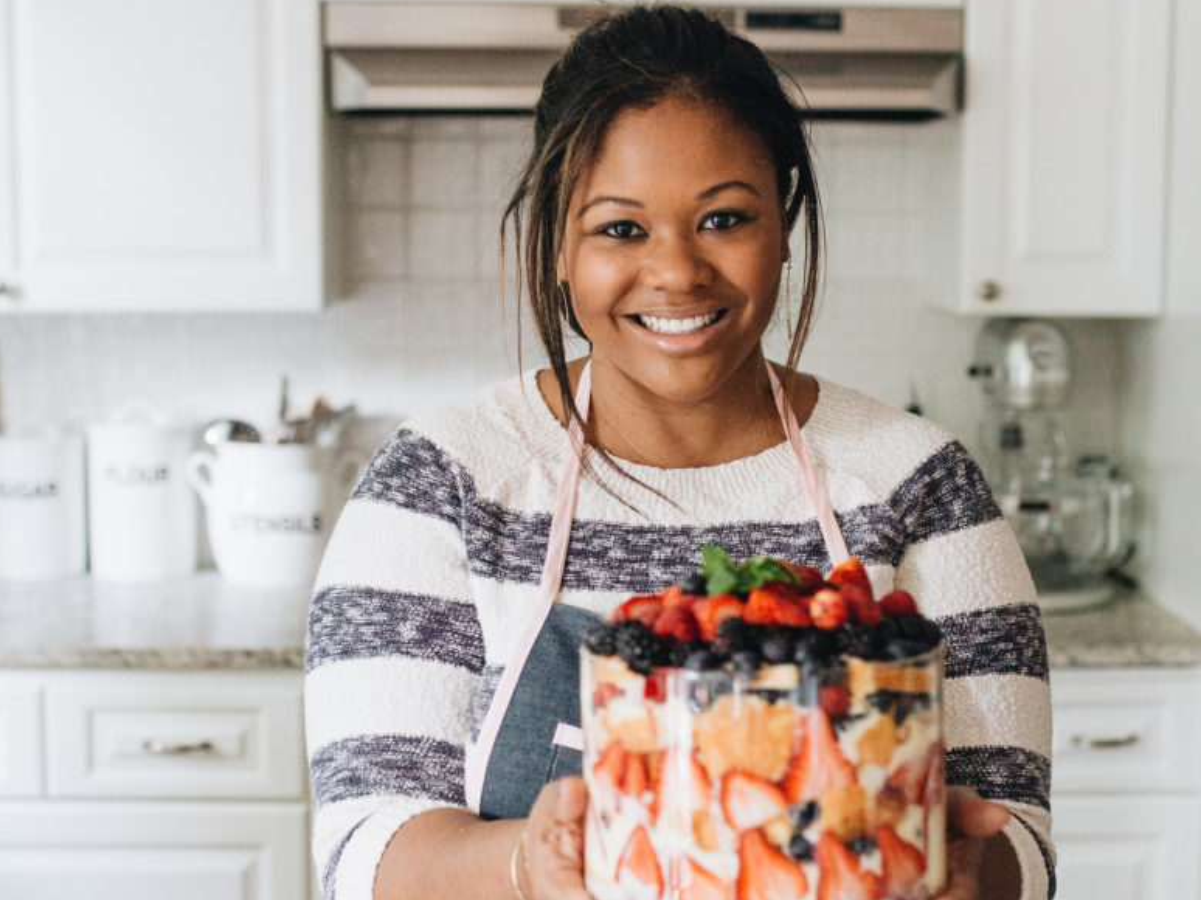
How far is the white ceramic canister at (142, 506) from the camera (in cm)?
289.3
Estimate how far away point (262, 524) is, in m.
2.777
